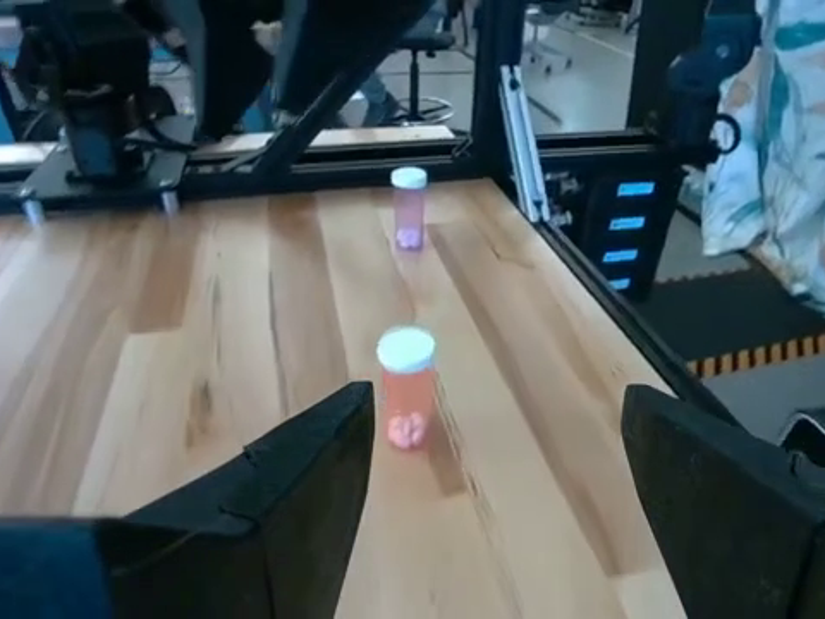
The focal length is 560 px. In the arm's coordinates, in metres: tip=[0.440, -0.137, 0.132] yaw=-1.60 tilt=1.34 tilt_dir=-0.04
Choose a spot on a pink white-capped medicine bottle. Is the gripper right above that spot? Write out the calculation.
Pink white-capped medicine bottle: at (408, 344)
Spot straight below the gripper: below the image
Offset right in the image ≈ -0.031 m
Offset up in the image ≈ 0.129 m
Image right, in the arm's axes = (cos(yaw), sin(yaw)) = (cos(-1.60), sin(-1.60)) = (-0.029, -1.000)
Image up, in the arm's axes = (-sin(yaw), cos(yaw)) = (1.000, -0.029)
Move = offset right × image right + offset up × image up = -0.031 × (-0.029, -1.000) + 0.129 × (1.000, -0.029) = (0.130, 0.027) m
Target = tip + move = (0.440, -0.137) + (0.130, 0.027) = (0.570, -0.110) m
Length of the move = √(0.130² + 0.027²) = 0.133 m
Lined up (within 0.02 m)? 0.133 ≥ 0.02, so no
